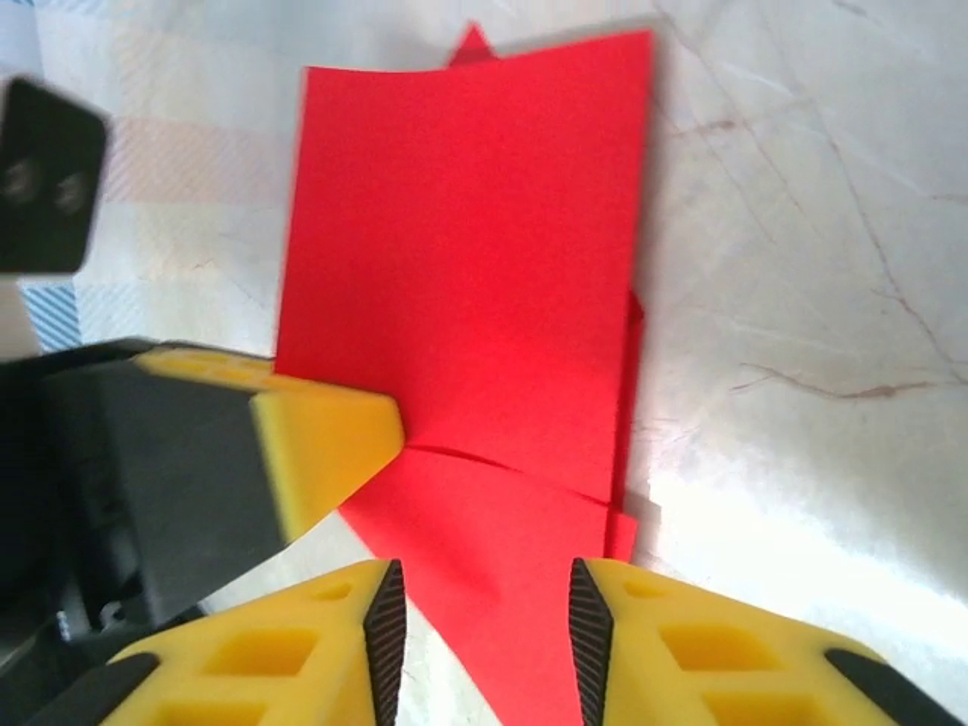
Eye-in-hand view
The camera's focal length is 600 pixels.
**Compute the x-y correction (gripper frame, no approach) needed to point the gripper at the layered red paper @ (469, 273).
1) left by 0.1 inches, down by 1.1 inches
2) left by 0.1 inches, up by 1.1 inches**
2

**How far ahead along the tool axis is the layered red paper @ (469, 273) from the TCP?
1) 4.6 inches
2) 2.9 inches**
2

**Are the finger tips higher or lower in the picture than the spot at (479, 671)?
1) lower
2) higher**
2

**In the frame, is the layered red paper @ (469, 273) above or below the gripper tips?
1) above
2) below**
1

